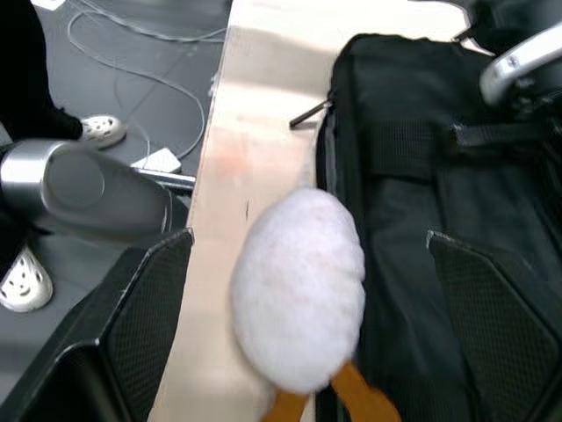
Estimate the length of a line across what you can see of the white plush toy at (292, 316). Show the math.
True span ≈ 5.6 cm
Endpoints: (235, 329), (363, 300)
Span in pixels = √((363 - 235)² + (329 - 300)²) = 131 px
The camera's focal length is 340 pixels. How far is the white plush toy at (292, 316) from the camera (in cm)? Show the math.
Depth = focal length · true span / span in pixels = 340 · 5.6 / 131 = 14.5 cm
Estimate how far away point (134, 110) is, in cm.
110.9
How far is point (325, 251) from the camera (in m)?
0.142
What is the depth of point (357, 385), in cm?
12.6
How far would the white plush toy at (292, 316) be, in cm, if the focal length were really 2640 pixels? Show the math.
Depth = focal length · true span / span in pixels = 2640 · 5.6 / 131 = 112.9 cm
